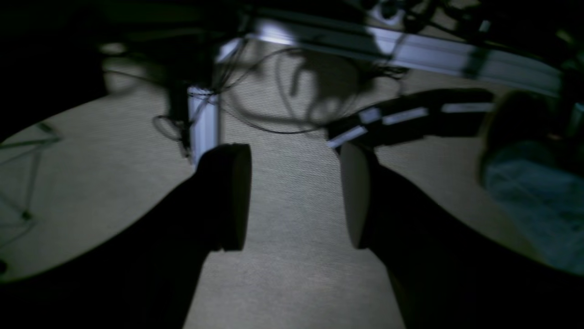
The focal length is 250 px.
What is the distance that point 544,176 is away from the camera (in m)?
0.491

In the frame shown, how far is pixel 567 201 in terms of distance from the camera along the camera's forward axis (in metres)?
0.448

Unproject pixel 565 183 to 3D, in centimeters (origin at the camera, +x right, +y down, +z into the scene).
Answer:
(50.7, 3.4, 45.6)

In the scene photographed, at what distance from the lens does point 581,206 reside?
0.426m

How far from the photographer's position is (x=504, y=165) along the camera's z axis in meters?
0.568

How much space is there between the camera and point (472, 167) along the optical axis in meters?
0.640

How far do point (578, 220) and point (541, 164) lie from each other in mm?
122

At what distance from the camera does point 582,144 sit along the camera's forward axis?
47.1 cm

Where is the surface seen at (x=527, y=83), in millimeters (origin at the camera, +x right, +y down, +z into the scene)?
(459, -159, 483)

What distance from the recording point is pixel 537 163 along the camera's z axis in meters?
0.506

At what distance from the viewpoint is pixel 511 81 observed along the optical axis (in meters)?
0.485

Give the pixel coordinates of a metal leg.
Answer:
[204,121]
